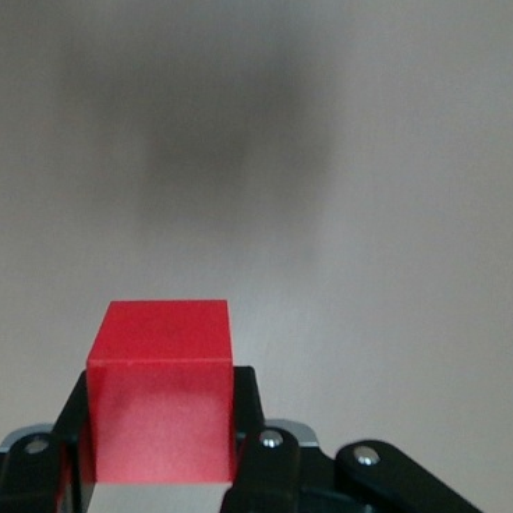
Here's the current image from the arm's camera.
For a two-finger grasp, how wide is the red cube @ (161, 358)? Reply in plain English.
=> It measures about 0.034 m.
